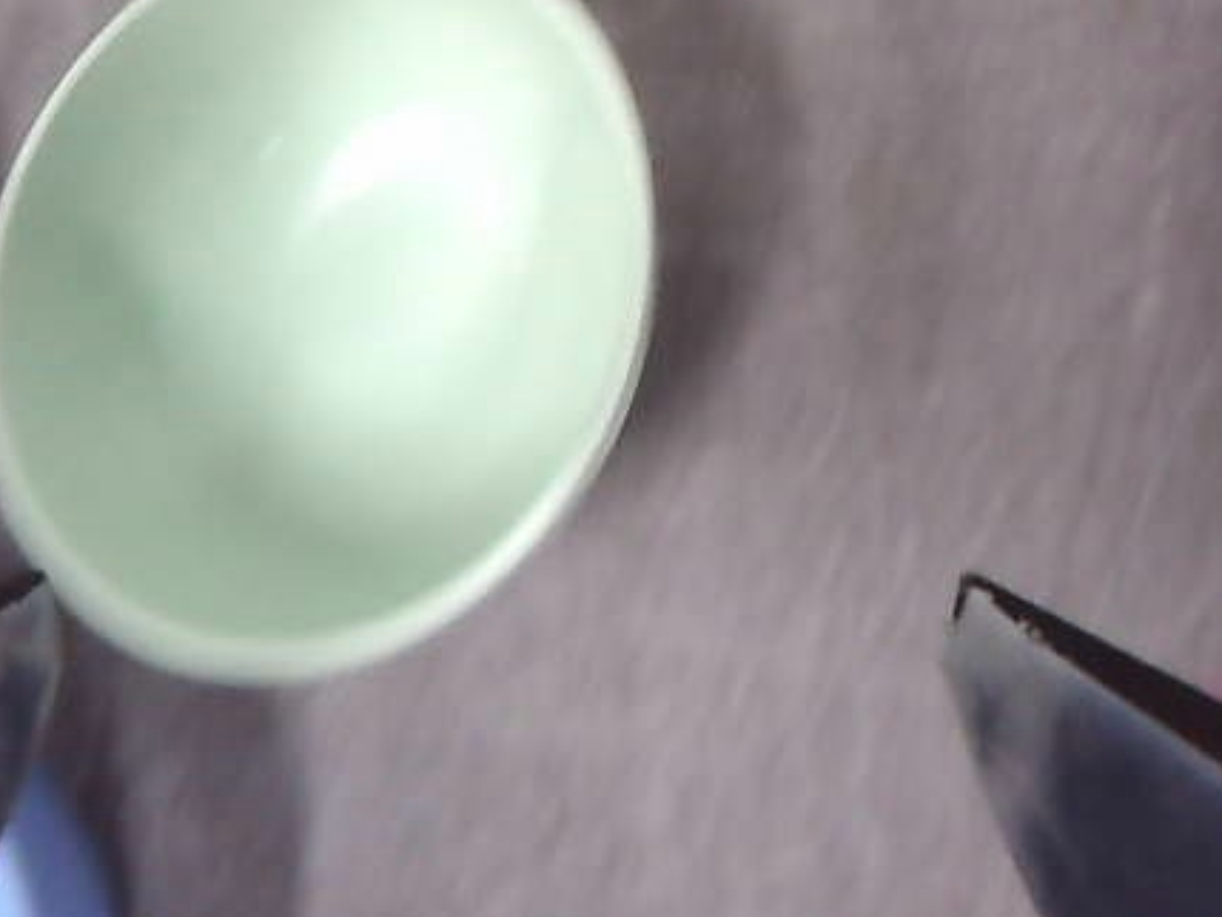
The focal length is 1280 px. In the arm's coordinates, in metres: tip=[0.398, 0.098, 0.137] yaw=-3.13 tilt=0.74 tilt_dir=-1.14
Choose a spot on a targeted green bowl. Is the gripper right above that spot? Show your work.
Targeted green bowl: at (320, 291)
Where the gripper would land: (726, 670)
Error right in the picture ≈ -0.086 m
Error up in the picture ≈ 0.083 m
Picture right, in the arm's axes = (cos(yaw), sin(yaw)) = (cos(-3.13), sin(-3.13)) = (-1.000, -0.012)
Picture up, in the arm's axes = (-sin(yaw), cos(yaw)) = (0.012, -1.000)
Move = error right * picture right + error up * picture up = -0.086 * (-1.000, -0.012) + 0.083 * (0.012, -1.000) = (0.087, -0.082) m
New position = tip + move = (0.398, 0.098) + (0.087, -0.082) = (0.485, 0.016) m
Length of the move = sqrt(0.087^2 + (-0.082)^2) = 0.120 m
Lined up (within 0.02 m)? 0.120 >= 0.02, so no
